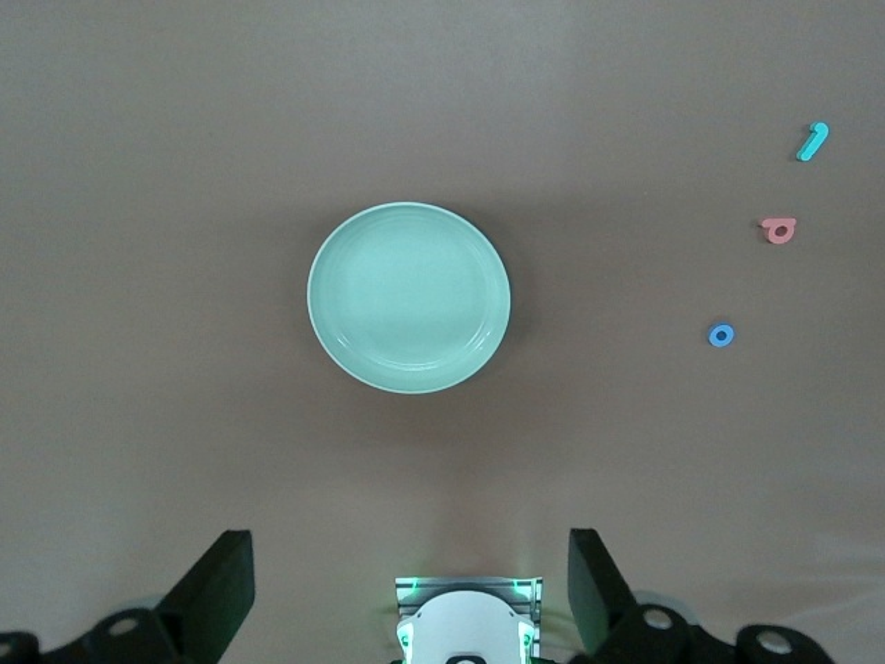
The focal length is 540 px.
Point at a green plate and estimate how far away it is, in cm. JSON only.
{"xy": [407, 284], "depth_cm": 53.9}
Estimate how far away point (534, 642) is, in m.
0.747
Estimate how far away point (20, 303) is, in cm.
55.5
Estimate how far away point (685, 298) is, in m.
0.546
